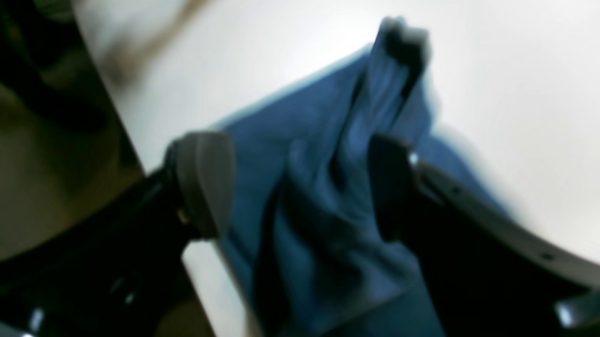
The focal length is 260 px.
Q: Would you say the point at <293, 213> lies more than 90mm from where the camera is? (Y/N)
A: Y
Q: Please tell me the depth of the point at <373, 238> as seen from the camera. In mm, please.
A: 174mm
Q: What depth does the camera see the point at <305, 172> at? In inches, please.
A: 7.6in
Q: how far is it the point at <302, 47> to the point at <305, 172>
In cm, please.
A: 11.3cm
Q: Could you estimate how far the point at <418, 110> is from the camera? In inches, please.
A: 8.8in
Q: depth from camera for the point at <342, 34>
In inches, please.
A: 9.1in
